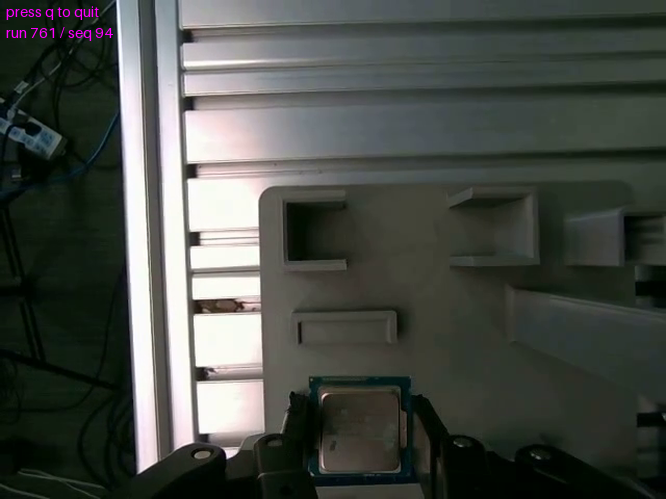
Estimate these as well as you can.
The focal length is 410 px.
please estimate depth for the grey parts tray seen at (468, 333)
9.3 inches
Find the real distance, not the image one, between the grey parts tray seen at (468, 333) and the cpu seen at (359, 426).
4.6 inches
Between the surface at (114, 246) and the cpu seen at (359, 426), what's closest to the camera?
The cpu seen at (359, 426)
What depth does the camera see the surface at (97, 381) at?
40.7 inches
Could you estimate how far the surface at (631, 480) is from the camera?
9.2 inches
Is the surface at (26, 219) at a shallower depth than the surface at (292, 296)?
No
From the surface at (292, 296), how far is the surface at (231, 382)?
2.5 inches
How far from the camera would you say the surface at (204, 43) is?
9.5 inches
